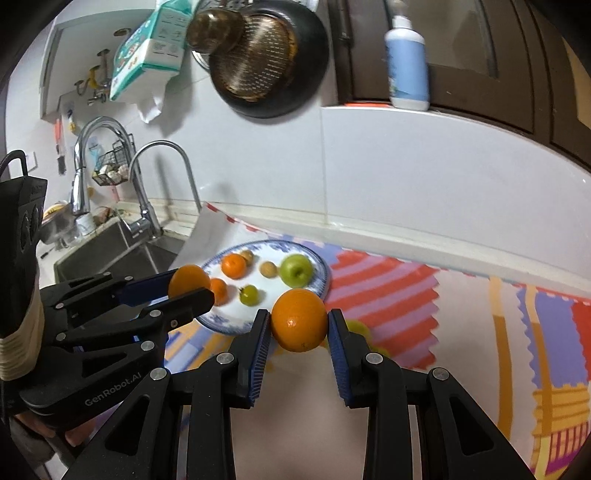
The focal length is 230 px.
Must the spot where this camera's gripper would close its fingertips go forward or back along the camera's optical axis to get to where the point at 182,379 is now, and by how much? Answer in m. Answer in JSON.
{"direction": "back", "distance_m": 0.066}

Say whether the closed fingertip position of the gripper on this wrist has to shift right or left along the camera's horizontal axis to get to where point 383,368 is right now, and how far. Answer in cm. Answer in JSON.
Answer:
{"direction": "right", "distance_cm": 2.8}

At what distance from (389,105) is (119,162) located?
2.912ft

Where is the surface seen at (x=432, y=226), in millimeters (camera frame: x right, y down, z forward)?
(211, -44, 316)

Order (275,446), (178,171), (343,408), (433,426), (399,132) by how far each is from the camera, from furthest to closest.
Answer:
(178,171), (399,132), (343,408), (275,446), (433,426)

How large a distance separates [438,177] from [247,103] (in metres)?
0.316

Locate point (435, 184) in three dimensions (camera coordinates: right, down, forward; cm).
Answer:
(19.9, -10.2, 28.0)

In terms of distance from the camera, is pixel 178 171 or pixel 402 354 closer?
pixel 402 354

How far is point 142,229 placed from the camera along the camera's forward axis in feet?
1.738

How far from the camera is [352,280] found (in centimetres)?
34.3

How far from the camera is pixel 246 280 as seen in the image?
35.8 centimetres

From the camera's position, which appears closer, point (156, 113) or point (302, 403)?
point (302, 403)

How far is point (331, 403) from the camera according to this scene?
0.627ft

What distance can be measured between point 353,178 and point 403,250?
14.3 centimetres

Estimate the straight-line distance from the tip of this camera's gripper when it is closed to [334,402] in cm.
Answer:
13.3

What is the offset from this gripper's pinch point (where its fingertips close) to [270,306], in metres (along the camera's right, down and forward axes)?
(-0.040, 0.036, 0.180)

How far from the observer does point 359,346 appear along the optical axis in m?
0.081

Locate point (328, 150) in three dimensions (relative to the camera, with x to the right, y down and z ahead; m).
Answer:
(0.046, -0.163, 0.331)

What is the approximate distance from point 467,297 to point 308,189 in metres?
0.322

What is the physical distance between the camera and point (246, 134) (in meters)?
0.377

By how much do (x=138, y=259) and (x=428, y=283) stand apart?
2.149ft

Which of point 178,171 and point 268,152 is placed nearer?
point 268,152

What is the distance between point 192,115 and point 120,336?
19.57 inches

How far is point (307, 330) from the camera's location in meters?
0.103

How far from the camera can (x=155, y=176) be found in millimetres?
590

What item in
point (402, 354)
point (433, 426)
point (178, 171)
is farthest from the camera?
point (178, 171)

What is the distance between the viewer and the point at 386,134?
27.5 centimetres
